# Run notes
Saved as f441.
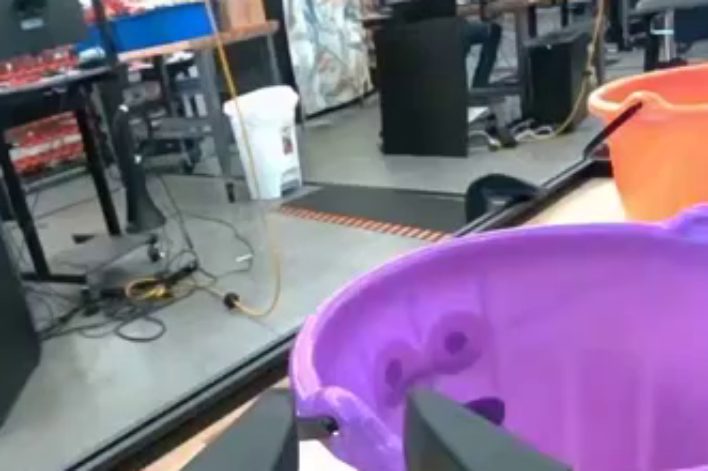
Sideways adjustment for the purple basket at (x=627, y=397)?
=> right by 12.4 centimeters
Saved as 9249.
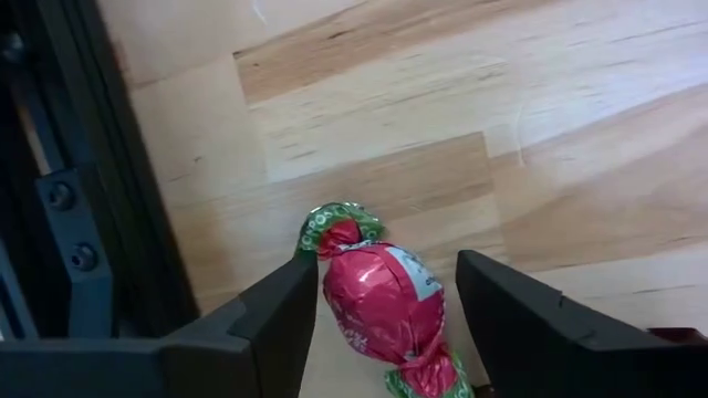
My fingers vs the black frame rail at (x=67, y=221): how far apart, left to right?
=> left by 10.2 centimeters
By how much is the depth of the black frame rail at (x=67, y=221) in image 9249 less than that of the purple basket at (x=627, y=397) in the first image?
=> 16.3 centimeters
